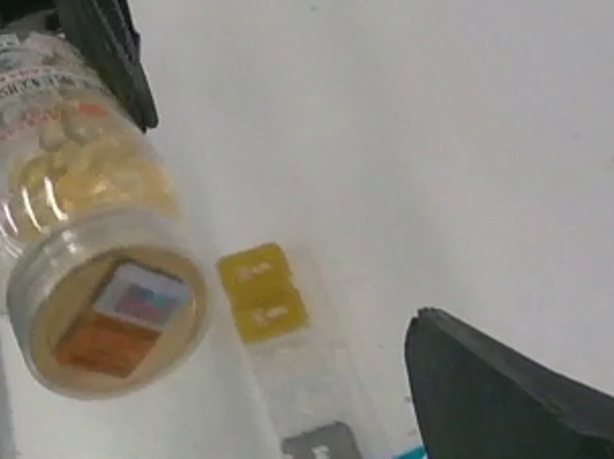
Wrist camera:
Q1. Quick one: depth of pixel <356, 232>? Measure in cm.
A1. 51.4 centimetres

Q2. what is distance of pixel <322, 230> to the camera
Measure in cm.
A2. 51.5 centimetres

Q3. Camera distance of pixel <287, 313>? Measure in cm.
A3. 46.3 centimetres

